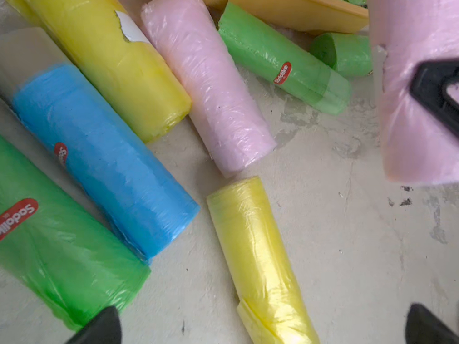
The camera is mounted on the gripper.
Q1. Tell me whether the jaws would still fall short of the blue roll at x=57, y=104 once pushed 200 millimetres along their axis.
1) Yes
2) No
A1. 2

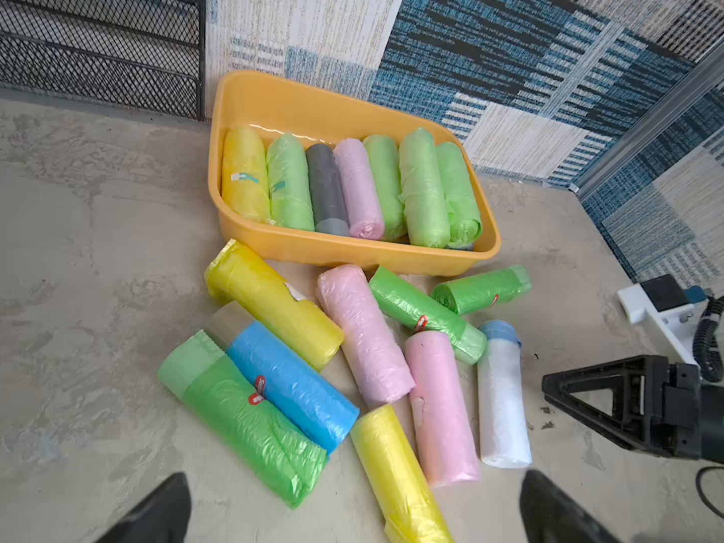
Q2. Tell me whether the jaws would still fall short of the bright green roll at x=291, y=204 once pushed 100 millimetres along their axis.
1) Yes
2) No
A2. 1

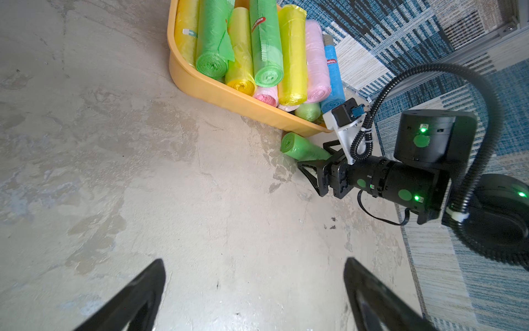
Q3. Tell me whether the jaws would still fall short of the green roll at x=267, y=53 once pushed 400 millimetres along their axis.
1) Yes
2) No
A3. 2

